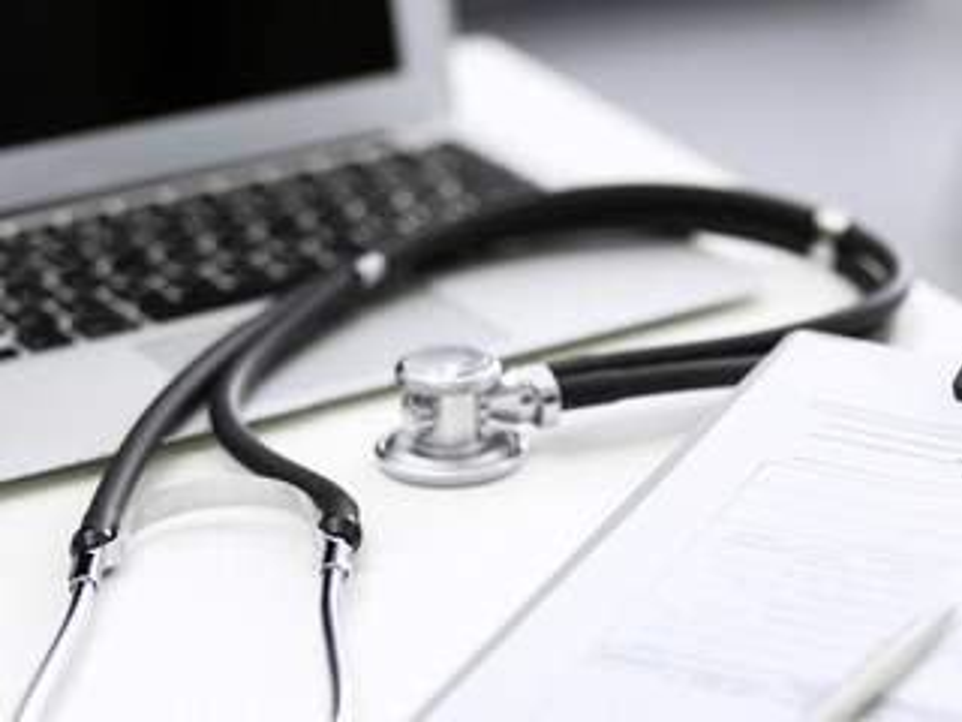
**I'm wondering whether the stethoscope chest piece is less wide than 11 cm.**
Yes.

